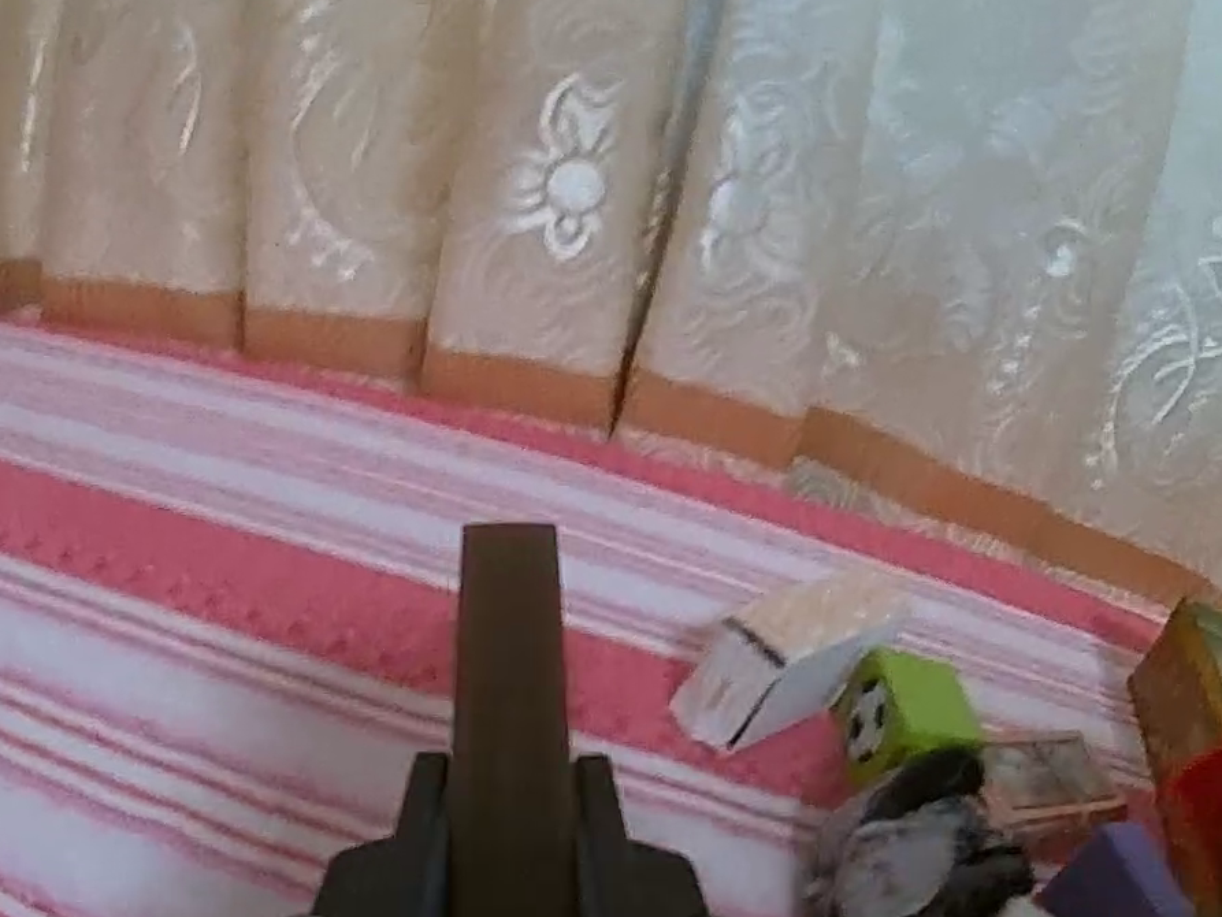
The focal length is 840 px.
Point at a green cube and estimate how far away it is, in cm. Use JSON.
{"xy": [905, 706], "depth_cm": 22.3}
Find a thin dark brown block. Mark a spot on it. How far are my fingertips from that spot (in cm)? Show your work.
Where the fingertips would meet: at (510, 788), depth ≈ 13.1 cm
Thin dark brown block: at (509, 786), depth ≈ 10.6 cm
Forward = object depth - fingertip depth = 10.6 - 13.1 = -2.5 cm
Right of the fingertips ≈ 0.0 cm
Down from the fingertips ≈ -0.7 cm
Total distance = √(forward² + right² + down²) = √((-2.5)² + 0.0² + (-0.7)²) = 2.6 cm
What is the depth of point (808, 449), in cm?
42.8
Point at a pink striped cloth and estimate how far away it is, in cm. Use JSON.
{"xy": [23, 657], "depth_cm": 20.6}
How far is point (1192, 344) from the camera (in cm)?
32.6
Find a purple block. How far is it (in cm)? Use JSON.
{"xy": [1118, 891], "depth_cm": 16.9}
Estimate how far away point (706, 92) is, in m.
0.30
